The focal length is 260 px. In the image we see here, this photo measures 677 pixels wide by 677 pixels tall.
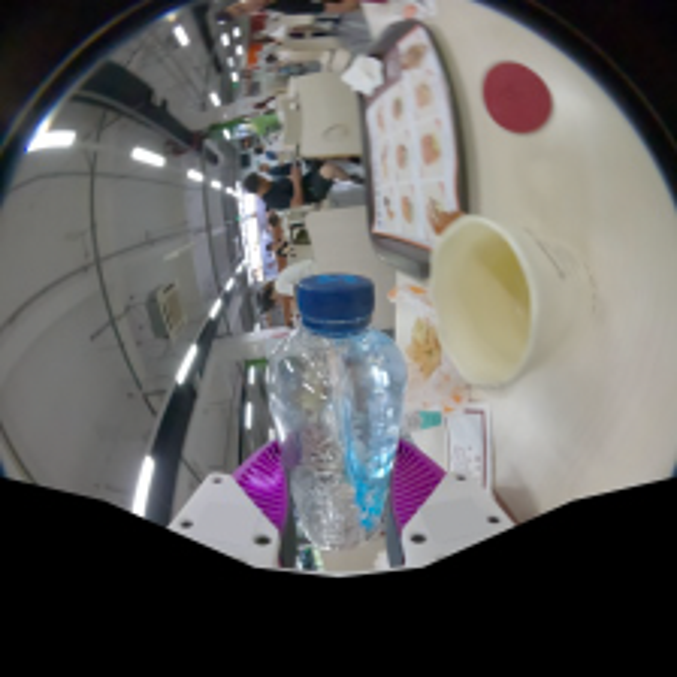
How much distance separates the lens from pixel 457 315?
0.16 metres

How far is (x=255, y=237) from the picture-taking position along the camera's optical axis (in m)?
6.85

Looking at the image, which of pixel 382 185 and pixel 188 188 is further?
pixel 188 188

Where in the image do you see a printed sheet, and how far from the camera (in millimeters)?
(409, 137), 276 millimeters

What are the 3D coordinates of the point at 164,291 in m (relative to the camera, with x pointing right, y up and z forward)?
(-2.859, 0.739, 3.563)

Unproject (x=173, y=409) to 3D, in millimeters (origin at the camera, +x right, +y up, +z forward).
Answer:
(-2368, -1032, 3110)

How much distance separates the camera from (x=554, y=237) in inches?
5.37

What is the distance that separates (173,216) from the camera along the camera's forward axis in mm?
4506

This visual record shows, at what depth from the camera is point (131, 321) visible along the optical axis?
3216 millimetres

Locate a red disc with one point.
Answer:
(518, 98)

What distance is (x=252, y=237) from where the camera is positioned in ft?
22.43

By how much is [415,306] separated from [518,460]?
0.703ft

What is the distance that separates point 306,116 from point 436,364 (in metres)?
0.63

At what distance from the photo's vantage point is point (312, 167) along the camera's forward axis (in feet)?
7.09

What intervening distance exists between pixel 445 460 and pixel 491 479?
0.378 ft

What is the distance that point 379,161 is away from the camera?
38.9 centimetres

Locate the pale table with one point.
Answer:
(575, 364)

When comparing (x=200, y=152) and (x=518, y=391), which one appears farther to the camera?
(x=200, y=152)

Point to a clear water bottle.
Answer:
(336,409)

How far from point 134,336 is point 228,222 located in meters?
4.78

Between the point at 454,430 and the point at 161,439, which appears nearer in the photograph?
the point at 454,430
